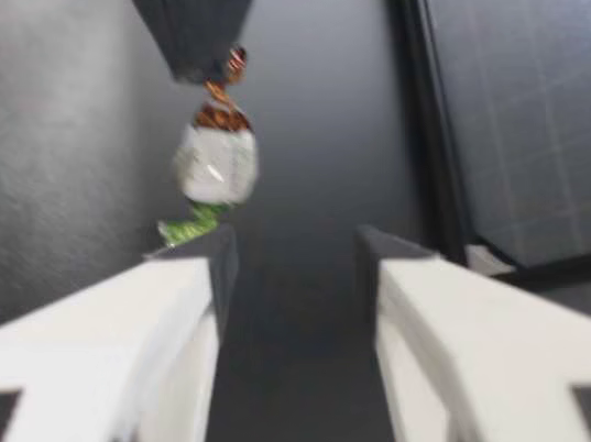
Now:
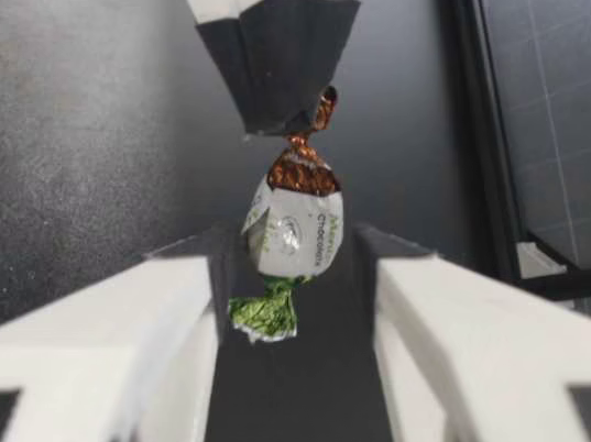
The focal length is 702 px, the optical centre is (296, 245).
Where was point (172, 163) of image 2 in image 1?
[136, 158]
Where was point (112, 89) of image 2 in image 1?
[81, 89]
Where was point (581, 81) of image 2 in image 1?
[521, 95]
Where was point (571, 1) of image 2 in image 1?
[510, 22]
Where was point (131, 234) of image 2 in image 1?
[97, 222]
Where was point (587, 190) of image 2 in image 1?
[529, 195]
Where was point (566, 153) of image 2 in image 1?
[509, 161]
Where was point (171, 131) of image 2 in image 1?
[135, 130]
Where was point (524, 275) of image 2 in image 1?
hidden
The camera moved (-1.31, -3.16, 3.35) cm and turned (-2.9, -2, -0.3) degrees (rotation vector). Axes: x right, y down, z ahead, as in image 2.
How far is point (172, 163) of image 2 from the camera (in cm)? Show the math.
Same point in image 1: (136, 158)
Lens distortion: small
Without the rotation = (136, 158) rotated by (2.9, 2, 0.3) degrees = (161, 122)
Parallax in y = 122 - 163 = -41 px
Pixels from centre = 122 - 245 = -123 px
Depth = (focal length × move down - pixels from centre × move ahead) / parallax = (702 × (-3.16) - (-123) × 3.35) / (-41) = (-2218.32 - (-412.05)) / (-41) = -1806.27 / (-41) = 44.1 cm
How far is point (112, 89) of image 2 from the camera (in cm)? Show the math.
Same point in image 1: (81, 89)
Lens distortion: small
Without the rotation = (81, 89) rotated by (2.9, 2, 0.3) degrees = (106, 52)
Parallax in y = 52 - 89 = -37 px
Pixels from centre = 52 - 245 = -193 px
Depth = (focal length × move down - pixels from centre × move ahead) / parallax = (702 × (-3.16) - (-193) × 3.35) / (-37) = (-2218.32 - (-646.55)) / (-37) = -1571.77 / (-37) = 42.5 cm
